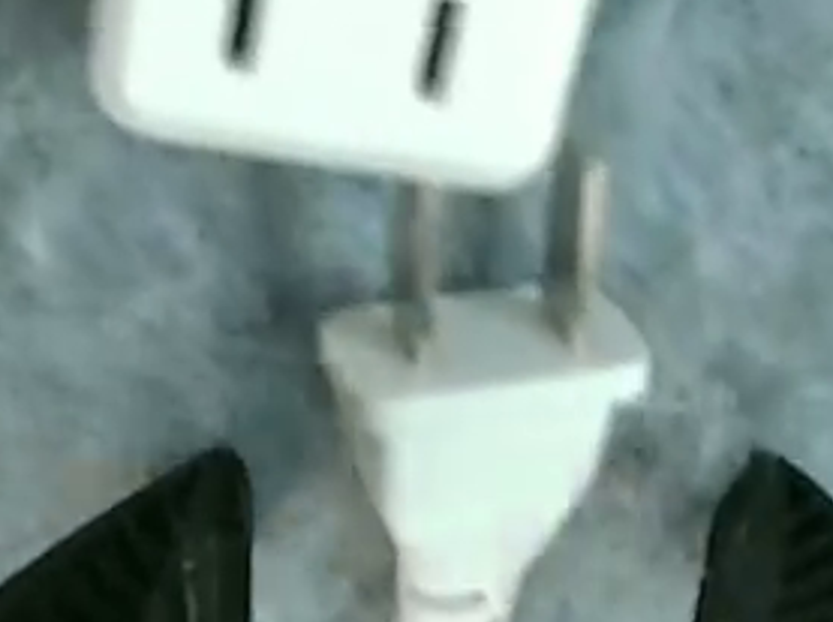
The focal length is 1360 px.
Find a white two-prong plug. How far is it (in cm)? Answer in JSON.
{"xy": [476, 395], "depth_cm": 11.9}
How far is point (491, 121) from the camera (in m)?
0.10
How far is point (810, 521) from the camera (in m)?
0.12
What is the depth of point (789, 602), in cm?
10.8
